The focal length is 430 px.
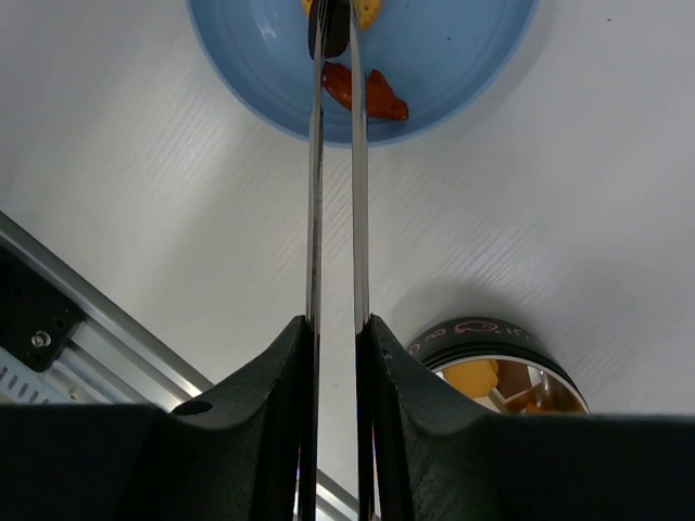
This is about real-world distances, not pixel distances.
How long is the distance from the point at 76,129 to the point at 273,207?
0.153 metres

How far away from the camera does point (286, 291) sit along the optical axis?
0.308 m

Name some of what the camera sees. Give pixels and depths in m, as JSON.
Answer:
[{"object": "blue plate", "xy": [456, 54], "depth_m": 0.250}, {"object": "steel lunch box", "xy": [467, 333], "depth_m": 0.260}, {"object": "aluminium rail", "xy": [90, 299], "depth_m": 0.333}]

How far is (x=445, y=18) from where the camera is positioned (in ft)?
0.808

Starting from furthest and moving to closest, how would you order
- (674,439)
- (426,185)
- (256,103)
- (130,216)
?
(130,216) > (426,185) > (256,103) > (674,439)

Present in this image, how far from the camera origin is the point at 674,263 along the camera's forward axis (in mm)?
265

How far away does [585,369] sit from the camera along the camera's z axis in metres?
0.291

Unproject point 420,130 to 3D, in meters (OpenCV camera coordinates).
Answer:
(0.042, -0.076, 0.242)

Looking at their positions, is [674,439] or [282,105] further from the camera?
[282,105]

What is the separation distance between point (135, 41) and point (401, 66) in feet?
0.579

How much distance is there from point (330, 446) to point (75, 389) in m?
0.220

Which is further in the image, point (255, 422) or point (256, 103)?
point (256, 103)

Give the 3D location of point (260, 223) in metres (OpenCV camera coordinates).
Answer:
(-0.061, -0.029, 0.298)

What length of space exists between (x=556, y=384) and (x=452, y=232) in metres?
0.117

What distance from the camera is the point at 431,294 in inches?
11.53

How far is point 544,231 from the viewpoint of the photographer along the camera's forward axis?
0.272m

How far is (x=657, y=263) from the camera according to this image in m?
0.267

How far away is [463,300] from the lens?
0.954 feet
